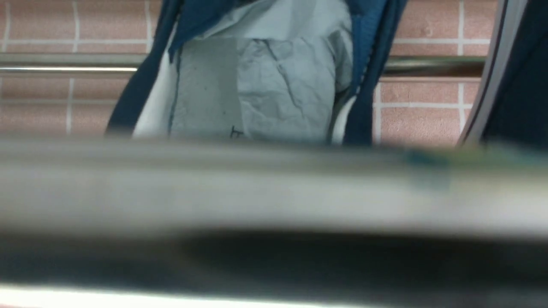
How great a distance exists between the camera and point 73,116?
25.0cm

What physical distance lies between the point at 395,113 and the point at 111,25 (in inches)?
7.51

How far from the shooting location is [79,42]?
10.10 inches

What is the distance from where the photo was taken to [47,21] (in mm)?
260

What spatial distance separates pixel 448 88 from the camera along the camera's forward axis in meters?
0.232

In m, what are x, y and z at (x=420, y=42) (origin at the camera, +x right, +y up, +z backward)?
(0.091, 0.072, -0.243)

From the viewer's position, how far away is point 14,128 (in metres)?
0.252

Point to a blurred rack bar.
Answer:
(274,184)

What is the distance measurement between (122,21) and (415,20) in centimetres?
18.8

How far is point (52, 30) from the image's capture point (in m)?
0.259

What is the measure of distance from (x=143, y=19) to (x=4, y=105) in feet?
0.351

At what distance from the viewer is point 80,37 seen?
0.257 meters

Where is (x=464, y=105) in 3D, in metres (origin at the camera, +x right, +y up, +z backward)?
(0.113, 0.031, -0.230)

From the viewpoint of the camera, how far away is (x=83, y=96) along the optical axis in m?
0.251
